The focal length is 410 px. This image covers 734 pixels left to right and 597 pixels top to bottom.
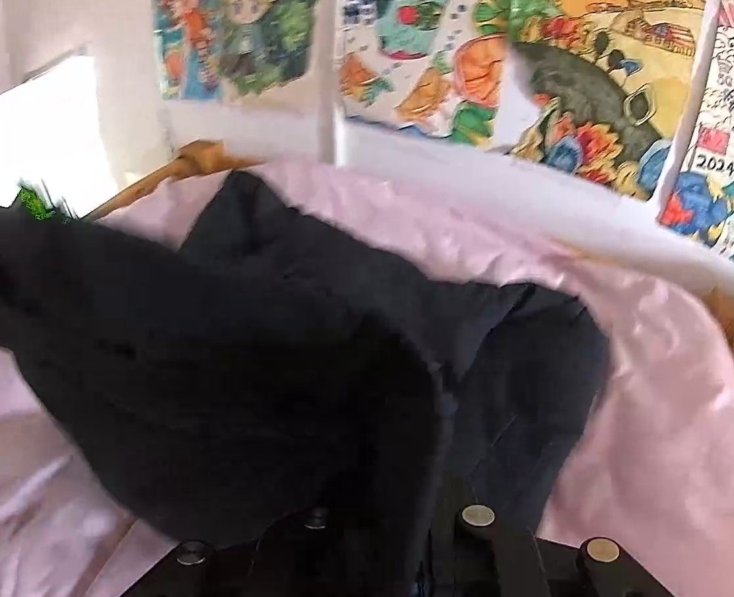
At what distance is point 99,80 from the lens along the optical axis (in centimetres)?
87.2

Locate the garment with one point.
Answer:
(235, 350)

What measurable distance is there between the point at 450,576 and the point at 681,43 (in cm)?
57.4

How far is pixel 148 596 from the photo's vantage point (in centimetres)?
4.8

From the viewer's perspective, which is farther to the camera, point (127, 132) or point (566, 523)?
point (127, 132)

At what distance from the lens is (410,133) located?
0.59 metres

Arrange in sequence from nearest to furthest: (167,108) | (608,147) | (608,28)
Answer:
(608,28) < (608,147) < (167,108)

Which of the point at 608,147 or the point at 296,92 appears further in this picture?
the point at 296,92

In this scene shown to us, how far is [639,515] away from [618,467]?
1.98 inches

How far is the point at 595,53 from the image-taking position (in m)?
0.38

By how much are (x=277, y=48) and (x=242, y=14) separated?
0.11 meters

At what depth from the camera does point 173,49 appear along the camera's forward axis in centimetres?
68.8

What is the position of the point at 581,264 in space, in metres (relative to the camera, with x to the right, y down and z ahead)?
(0.282, -0.049, 0.480)

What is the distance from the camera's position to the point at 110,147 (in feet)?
3.40

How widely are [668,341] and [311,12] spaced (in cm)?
68.2

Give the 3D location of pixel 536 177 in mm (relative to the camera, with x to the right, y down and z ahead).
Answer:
(247, -181, 540)

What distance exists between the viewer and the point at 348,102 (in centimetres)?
60.2

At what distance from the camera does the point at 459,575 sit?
6.0cm
